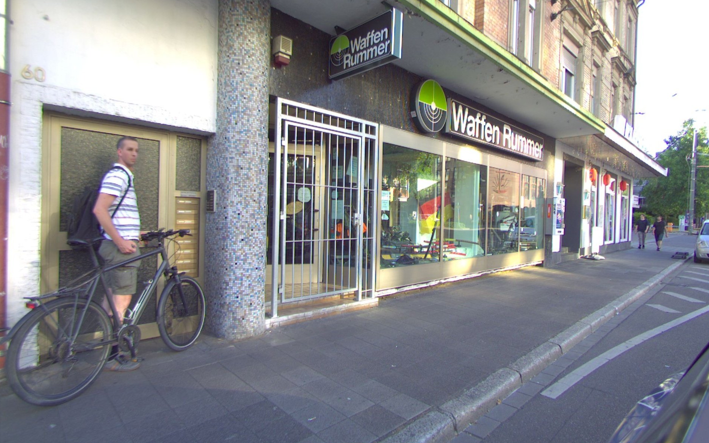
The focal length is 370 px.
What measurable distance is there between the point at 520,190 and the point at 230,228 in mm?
9743

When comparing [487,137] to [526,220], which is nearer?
[487,137]

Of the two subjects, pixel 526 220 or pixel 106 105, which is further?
pixel 526 220

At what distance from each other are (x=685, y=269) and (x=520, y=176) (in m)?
5.61

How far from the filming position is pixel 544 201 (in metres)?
10.7

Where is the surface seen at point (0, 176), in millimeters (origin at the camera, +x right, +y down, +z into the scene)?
(-2719, -333, 2833)

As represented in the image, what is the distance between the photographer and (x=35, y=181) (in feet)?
10.2

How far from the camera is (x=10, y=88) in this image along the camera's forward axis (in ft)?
9.45

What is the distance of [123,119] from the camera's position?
3.68 metres

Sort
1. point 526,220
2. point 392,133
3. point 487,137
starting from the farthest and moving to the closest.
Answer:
point 526,220
point 487,137
point 392,133

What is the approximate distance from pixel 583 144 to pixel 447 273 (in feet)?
27.5

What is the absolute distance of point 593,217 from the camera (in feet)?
45.9

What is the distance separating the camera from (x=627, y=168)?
17.3 m

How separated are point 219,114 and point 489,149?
6028 mm

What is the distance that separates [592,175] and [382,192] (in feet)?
37.3

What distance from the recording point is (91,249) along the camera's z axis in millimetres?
3214

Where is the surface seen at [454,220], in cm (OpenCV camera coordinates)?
(236, -2, 882)

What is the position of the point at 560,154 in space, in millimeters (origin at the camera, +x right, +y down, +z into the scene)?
(6305, -1976, 11427)

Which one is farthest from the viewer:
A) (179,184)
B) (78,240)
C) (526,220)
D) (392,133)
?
(526,220)

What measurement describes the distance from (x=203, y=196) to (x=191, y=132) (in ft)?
2.38

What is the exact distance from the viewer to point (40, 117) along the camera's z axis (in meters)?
3.12

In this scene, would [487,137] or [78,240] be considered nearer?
[78,240]

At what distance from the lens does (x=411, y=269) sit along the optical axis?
6.25m
